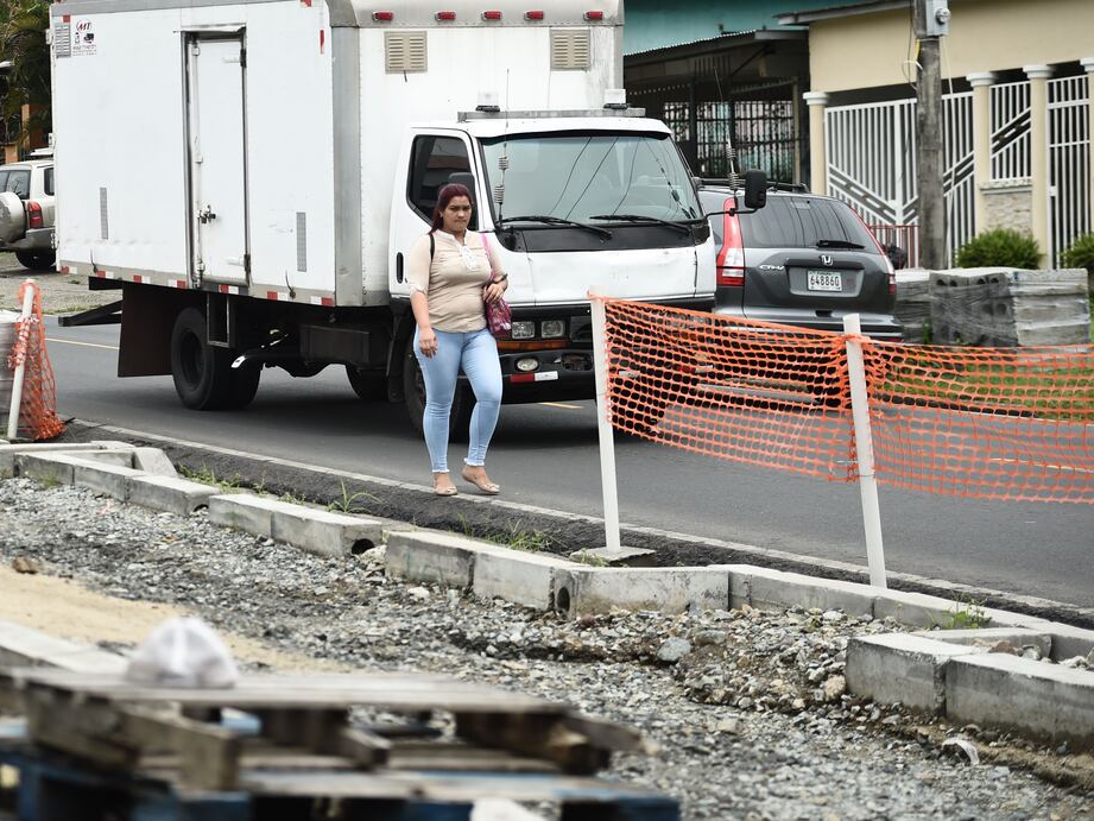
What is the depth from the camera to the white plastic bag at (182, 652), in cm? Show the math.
Edge pixels: (124, 672), (238, 672)
True size across the line of sight: about 26.2 cm
Apparent size = 238 - 124 = 114 px
Focal length: about 3950 px
Distance from the camera = focal length * true size / apparent size = 3950 * 26.2 / 114 = 907.8 cm
